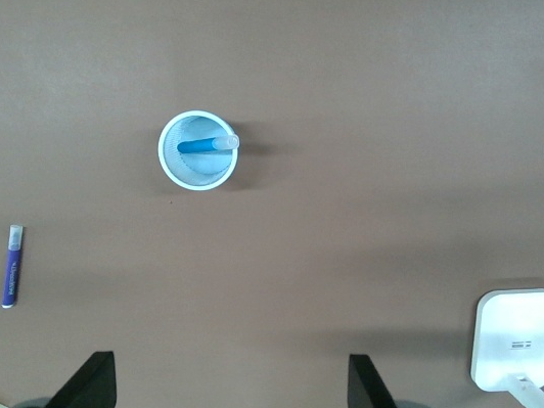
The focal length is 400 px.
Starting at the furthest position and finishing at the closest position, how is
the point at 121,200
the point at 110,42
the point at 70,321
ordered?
the point at 70,321 → the point at 121,200 → the point at 110,42

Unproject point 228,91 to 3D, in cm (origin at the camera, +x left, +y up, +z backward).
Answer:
(5.8, 14.9, -52.9)

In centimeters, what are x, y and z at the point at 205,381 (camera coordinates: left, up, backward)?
(10.8, -28.6, -62.0)

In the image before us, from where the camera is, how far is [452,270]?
58.7 cm

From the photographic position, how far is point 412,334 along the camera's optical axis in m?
0.608

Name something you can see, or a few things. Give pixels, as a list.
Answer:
- blue cup [198, 175]

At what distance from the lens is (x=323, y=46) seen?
1.705 ft

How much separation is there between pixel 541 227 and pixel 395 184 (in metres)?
0.226

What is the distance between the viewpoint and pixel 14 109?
1.733ft

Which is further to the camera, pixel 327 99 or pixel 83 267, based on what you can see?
pixel 83 267

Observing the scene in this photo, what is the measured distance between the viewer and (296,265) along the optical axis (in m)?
0.581

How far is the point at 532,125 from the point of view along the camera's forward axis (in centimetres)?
54.4

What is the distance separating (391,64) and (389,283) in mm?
308

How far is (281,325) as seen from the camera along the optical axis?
1.974ft

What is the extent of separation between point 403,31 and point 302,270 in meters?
0.349

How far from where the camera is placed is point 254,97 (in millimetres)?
531

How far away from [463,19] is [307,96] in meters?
0.219

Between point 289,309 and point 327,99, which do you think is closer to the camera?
point 327,99
